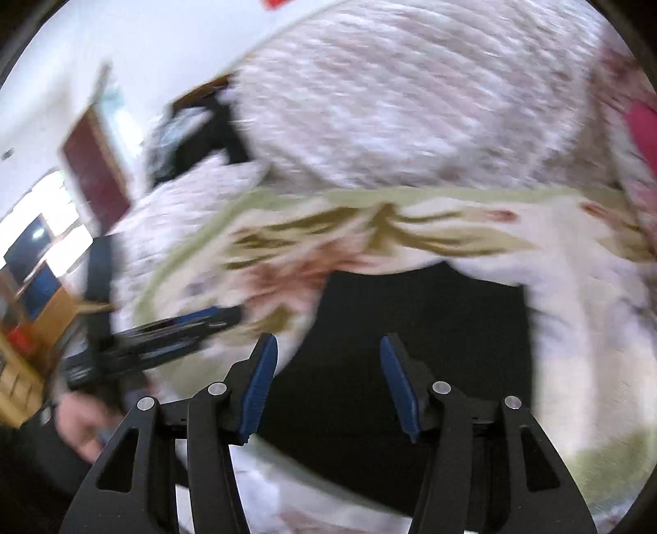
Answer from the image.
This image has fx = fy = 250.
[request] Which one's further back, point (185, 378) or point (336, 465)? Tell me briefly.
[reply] The farther one is point (185, 378).
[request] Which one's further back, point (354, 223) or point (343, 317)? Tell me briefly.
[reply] The farther one is point (354, 223).
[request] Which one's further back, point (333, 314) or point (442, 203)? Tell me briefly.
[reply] The farther one is point (442, 203).
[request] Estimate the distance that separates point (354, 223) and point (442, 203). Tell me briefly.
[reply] My estimate is 6.0 inches.
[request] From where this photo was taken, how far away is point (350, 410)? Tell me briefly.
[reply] That's 7.0 inches.
